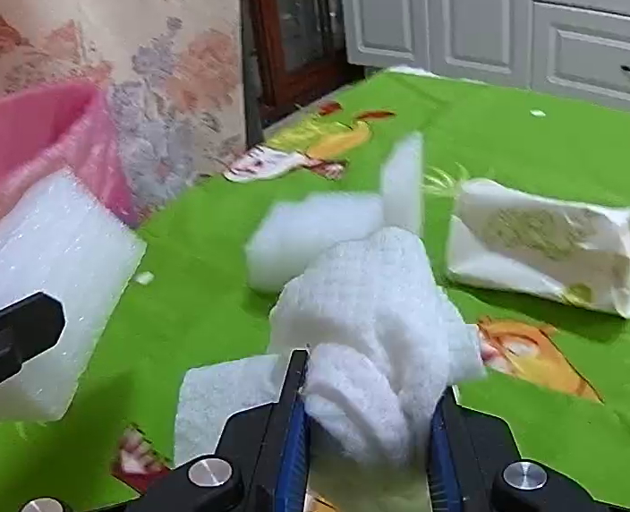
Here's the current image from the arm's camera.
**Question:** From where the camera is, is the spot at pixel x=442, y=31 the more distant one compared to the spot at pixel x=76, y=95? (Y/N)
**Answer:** Y

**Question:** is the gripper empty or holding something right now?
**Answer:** It's holding a bunched-up white cloth or paper towel between its jaws.

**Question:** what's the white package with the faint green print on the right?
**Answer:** looks like a soft pack of tissues

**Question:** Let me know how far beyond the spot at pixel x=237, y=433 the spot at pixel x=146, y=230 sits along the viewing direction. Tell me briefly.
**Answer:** Approximately 0.263 meters.

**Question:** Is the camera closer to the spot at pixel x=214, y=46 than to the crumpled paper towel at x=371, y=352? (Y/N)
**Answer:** N

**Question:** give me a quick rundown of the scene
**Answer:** A gripper is over a table with a bright green cartoon-print cover, with a crumpled white towel between its jaws. White foam-like pieces and a white printed package sit around it, and something lined with pink plastic is at the left. Behind are a floral wall or curtain, a dark wood cabinet and pale grey cabinets.

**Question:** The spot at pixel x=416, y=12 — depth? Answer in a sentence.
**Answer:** The depth is 1.759 meters.

